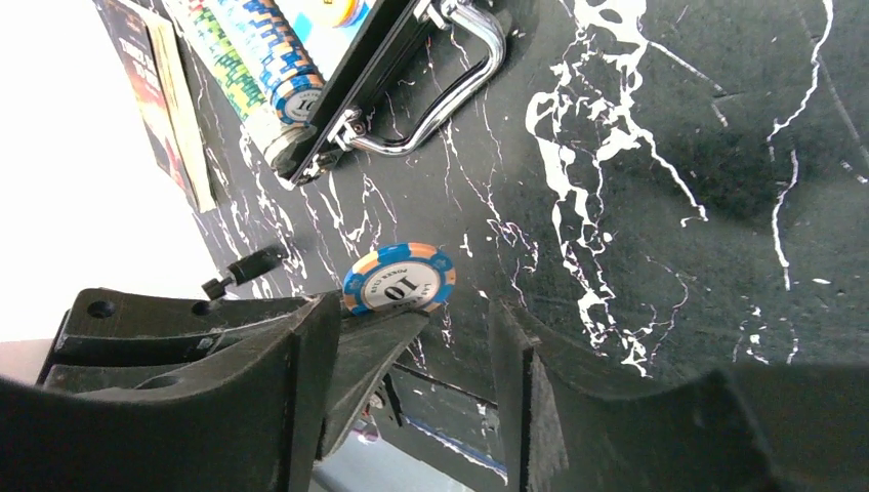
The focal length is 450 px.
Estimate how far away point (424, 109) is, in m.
0.252
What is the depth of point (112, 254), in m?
0.596
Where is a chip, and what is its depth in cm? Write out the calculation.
Location: (399, 279)
Edge pixels: (344, 280), (455, 276)
Size in pixels = sqrt((455 - 344)^2 + (280 - 276)^2) = 111 px
Physical size ≈ 3.9 cm
Depth = focal length * physical size / size in pixels = 450 * 3.9 / 111 = 15.8 cm
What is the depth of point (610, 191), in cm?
20.0
